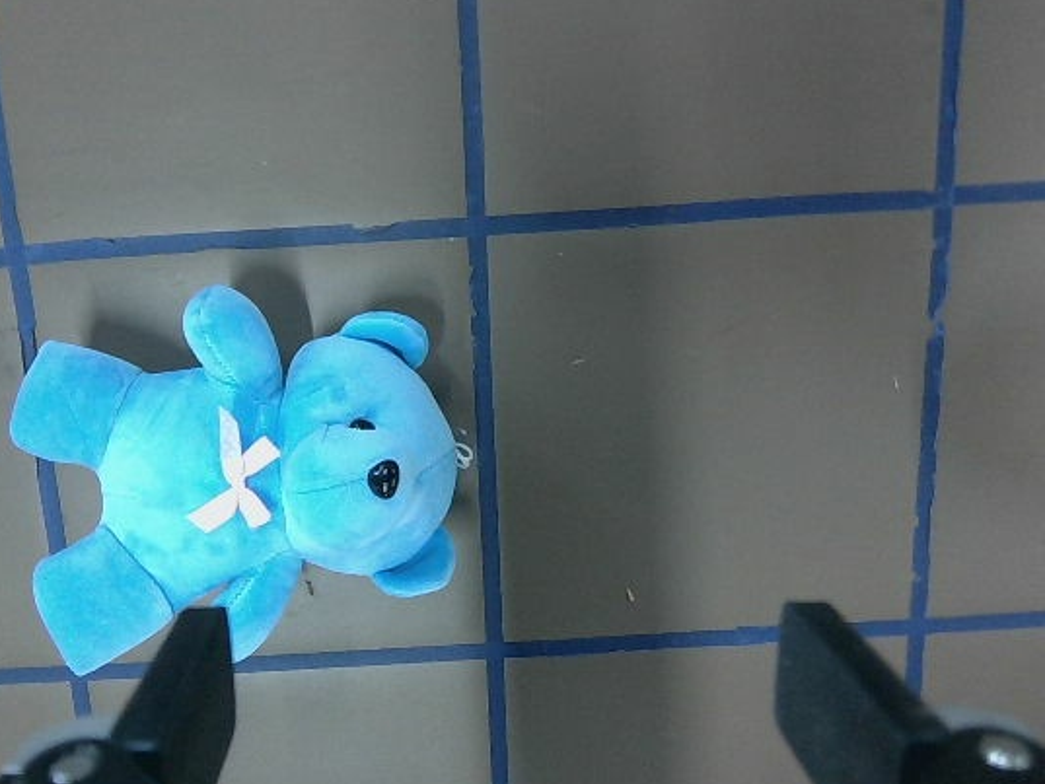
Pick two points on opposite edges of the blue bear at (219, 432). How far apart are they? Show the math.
Actual span ≈ 15.1 cm
Endpoints: (183, 313), (277, 618)
Span in pixels = sqrt((277 - 183)^2 + (618 - 313)^2) = 319 px
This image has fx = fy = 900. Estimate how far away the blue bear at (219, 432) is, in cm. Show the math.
Distance = focal length * actual span / span in pixels = 900 * 15.1 / 319 = 42.6 cm
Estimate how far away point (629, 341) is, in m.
0.469
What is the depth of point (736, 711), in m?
0.497
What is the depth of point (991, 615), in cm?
49.1
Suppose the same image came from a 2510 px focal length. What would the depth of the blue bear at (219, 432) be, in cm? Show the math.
Distance = focal length * actual span / span in pixels = 2510 * 15.1 / 319 = 118.8 cm
